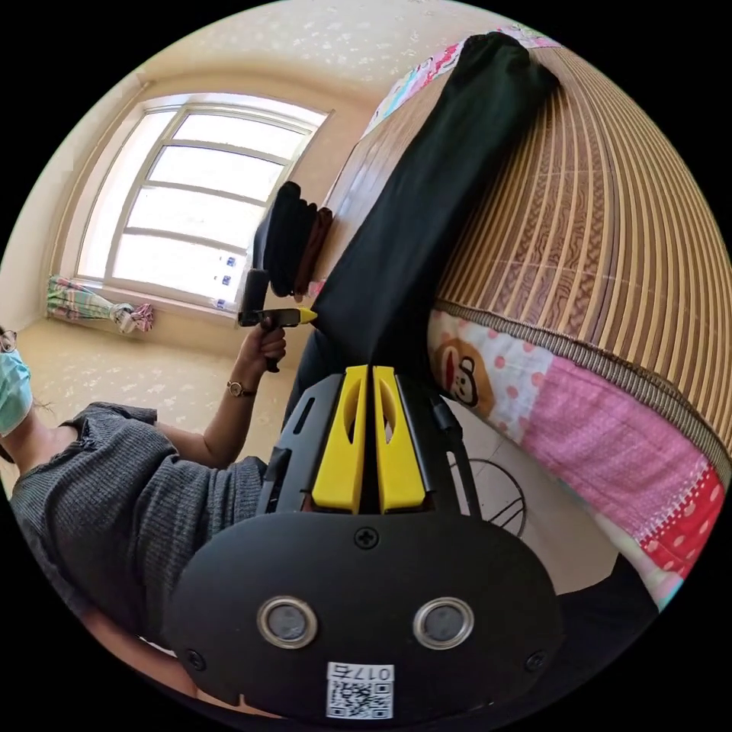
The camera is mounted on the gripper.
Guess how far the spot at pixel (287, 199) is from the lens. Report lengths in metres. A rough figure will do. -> Roughly 0.6 metres.
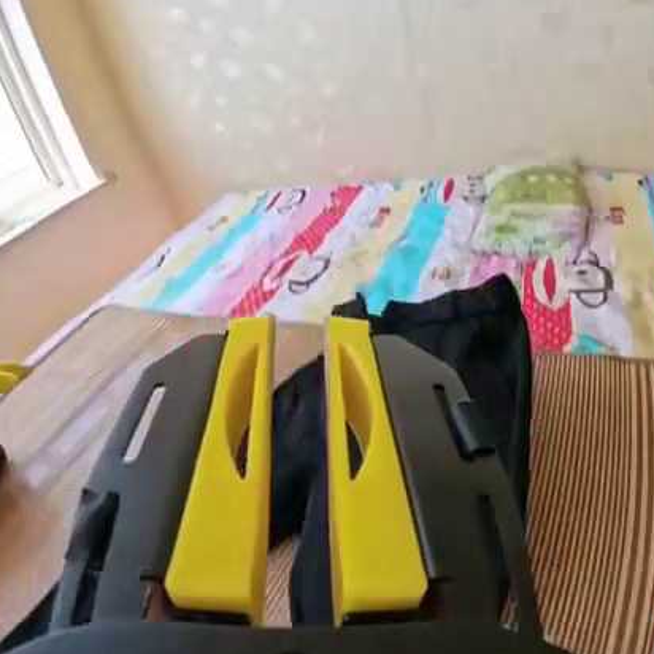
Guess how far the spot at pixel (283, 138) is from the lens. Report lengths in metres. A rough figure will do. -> Roughly 1.7 metres.
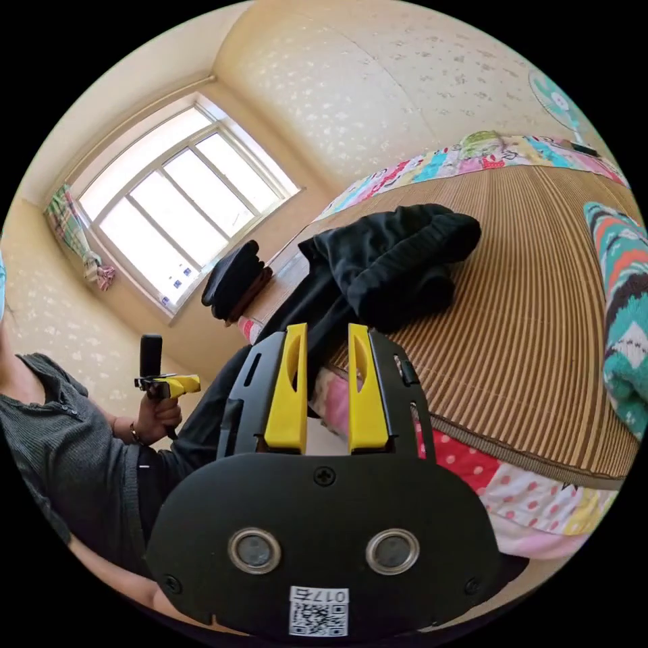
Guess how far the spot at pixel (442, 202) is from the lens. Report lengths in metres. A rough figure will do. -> Roughly 0.4 metres.
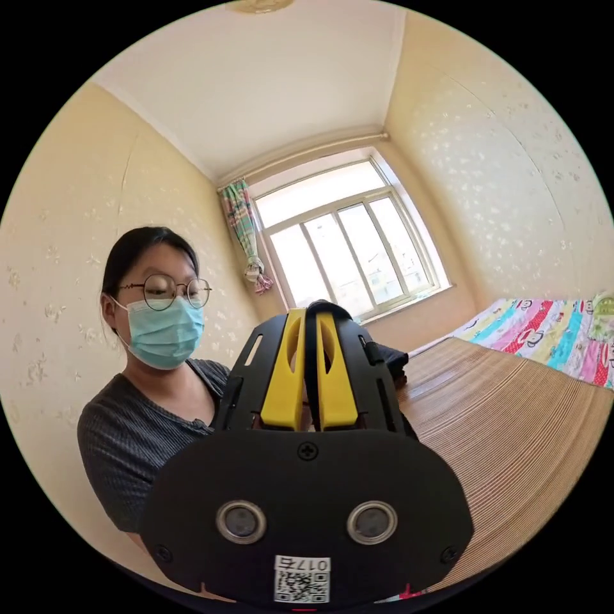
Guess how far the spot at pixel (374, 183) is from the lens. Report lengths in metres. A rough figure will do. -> Roughly 2.0 metres.
